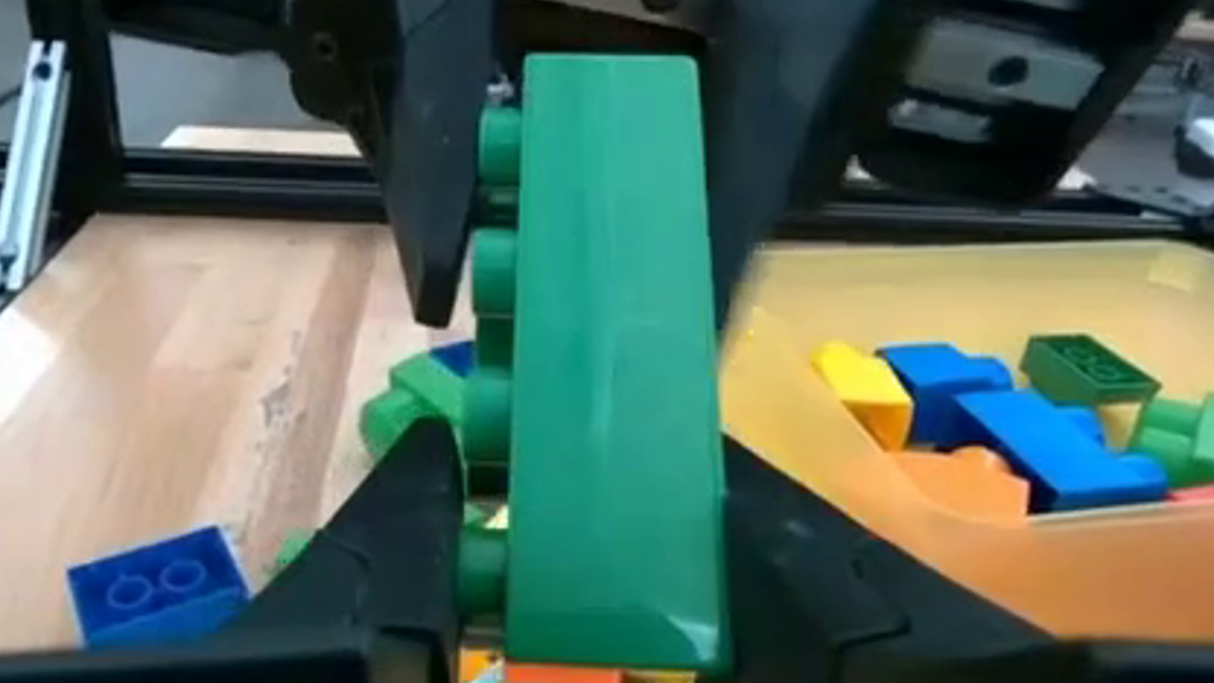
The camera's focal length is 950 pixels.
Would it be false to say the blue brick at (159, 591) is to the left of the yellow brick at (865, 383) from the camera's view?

no

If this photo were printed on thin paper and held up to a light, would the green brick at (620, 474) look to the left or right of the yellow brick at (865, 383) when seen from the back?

right

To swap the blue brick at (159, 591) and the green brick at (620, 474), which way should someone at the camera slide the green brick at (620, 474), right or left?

left

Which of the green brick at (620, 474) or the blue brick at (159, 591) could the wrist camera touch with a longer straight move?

the blue brick

